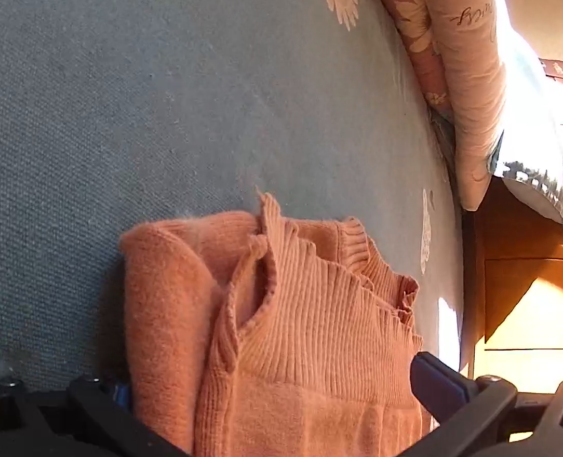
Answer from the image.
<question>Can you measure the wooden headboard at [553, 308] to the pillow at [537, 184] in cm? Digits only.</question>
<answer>34.9</answer>
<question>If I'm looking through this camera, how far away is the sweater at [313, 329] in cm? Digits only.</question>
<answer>21.4</answer>
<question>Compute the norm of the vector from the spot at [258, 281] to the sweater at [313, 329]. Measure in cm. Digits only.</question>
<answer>6.7</answer>
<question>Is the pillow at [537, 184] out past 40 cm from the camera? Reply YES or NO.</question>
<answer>YES</answer>
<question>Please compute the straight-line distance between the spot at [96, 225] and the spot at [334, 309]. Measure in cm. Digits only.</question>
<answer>16.3</answer>
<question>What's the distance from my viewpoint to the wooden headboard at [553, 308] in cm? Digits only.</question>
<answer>85.1</answer>
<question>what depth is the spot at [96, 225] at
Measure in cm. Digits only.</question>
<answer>11.8</answer>
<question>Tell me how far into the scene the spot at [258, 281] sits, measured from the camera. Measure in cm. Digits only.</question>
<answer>16.4</answer>
